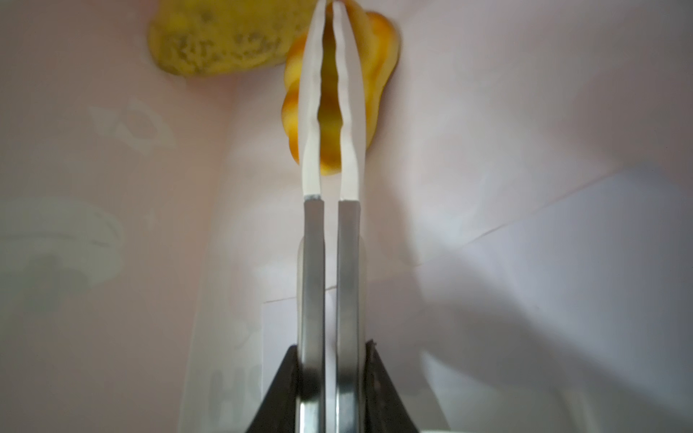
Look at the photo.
The camera is separated from pixel <377, 69> by 109 mm.
Of pixel <475, 49> and pixel <554, 234>, nearest the camera position is pixel <554, 234>.
The camera sees pixel <503, 57> at a depth of 106 mm.
The estimated depth of pixel <464, 239> from the camera is 101 mm.
The 3D distance between pixel <503, 57> and pixel <483, 239> comes to 75 mm.
Pixel <498, 118> is at a depth of 102 mm.
